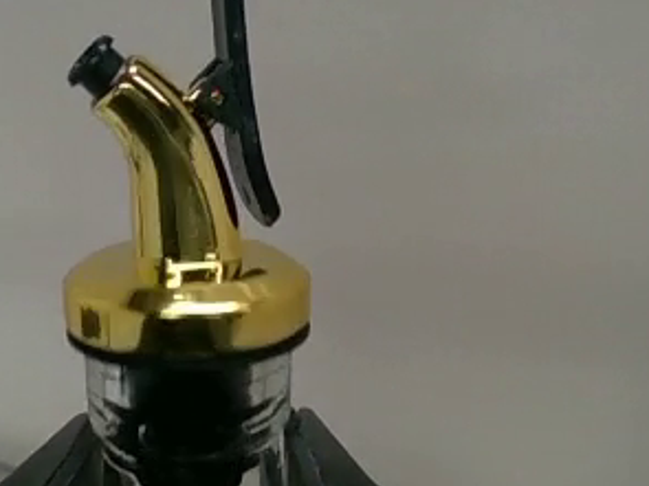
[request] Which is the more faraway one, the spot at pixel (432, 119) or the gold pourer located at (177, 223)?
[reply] the spot at pixel (432, 119)
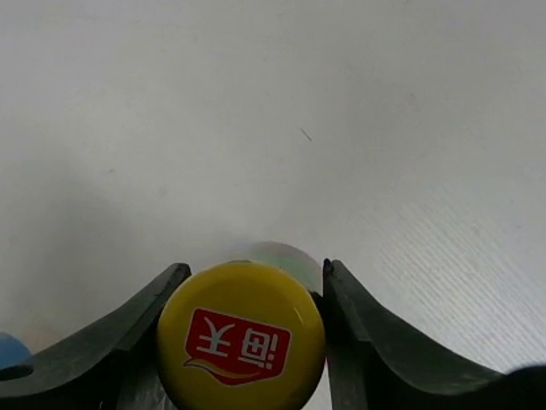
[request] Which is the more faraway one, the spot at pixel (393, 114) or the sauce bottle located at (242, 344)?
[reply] the spot at pixel (393, 114)
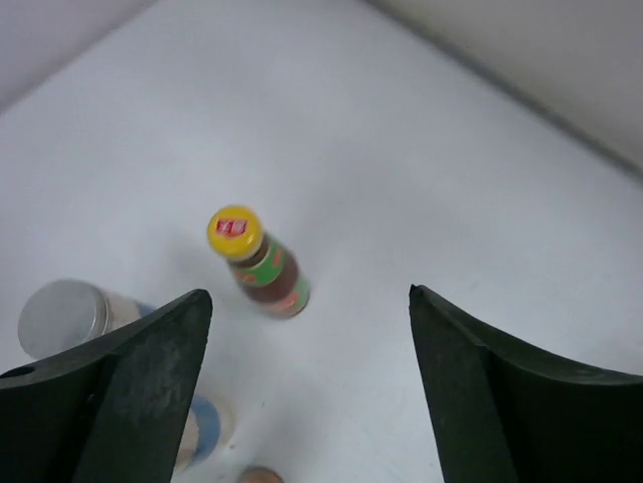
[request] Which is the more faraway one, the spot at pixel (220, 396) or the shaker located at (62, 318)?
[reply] the spot at pixel (220, 396)
